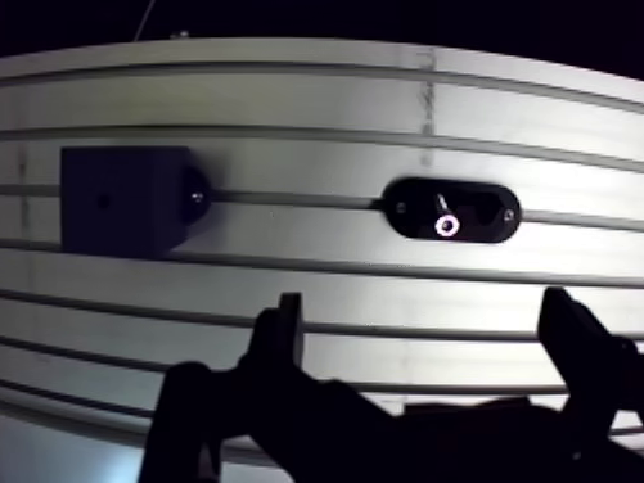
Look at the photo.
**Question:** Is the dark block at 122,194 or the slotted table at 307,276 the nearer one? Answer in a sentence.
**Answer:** The dark block is the nearer one.

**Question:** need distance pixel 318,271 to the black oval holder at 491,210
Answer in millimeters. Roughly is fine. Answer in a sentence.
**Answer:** They're about 139 mm apart.

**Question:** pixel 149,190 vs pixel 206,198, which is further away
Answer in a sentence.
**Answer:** Pixel 206,198 is the more distant one.

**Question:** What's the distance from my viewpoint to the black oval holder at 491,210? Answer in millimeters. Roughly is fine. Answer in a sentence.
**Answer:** I'd say 334 mm.

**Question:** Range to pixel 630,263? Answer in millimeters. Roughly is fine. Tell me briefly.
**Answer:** About 361 mm.

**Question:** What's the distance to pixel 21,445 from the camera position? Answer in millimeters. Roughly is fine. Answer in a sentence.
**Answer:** The camera is 420 mm from pixel 21,445.

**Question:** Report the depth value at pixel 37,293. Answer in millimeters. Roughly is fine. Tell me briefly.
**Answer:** About 399 mm.

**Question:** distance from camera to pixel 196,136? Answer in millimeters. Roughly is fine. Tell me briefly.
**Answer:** 369 mm, roughly.

